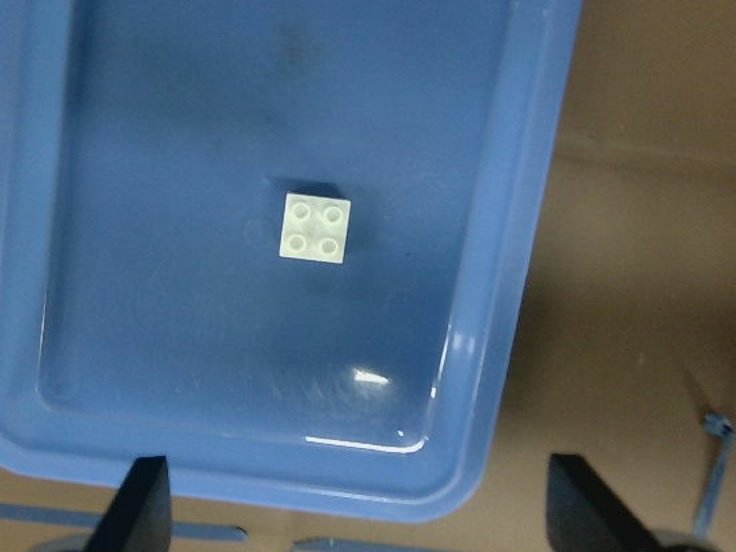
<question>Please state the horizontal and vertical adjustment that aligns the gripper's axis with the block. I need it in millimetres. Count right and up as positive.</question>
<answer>[-12, 40]</answer>
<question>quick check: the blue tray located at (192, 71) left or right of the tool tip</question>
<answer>left</answer>
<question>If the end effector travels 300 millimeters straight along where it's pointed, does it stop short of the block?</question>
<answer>no</answer>
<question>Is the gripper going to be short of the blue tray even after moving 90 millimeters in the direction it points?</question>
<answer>yes</answer>
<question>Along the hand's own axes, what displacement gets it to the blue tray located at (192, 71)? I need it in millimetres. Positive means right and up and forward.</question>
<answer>[-79, 132, 197]</answer>
